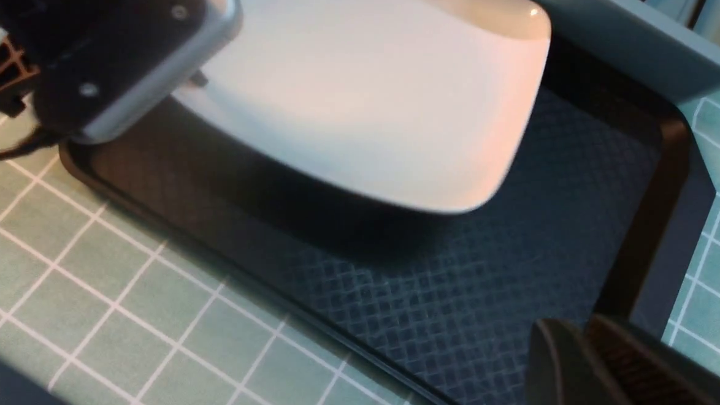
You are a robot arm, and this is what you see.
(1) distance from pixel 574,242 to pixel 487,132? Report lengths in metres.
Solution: 0.103m
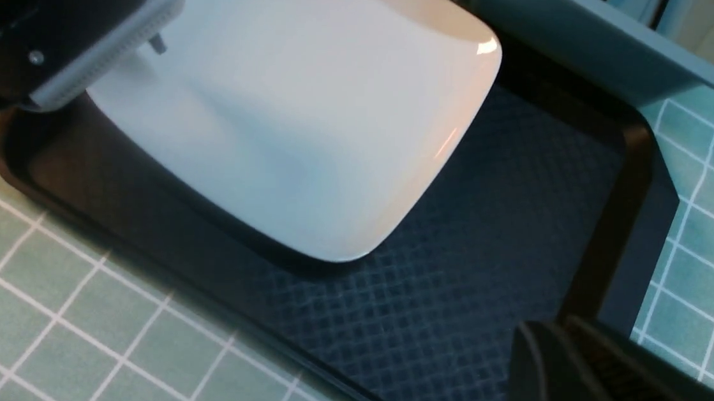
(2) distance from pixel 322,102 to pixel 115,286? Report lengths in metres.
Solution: 0.186m
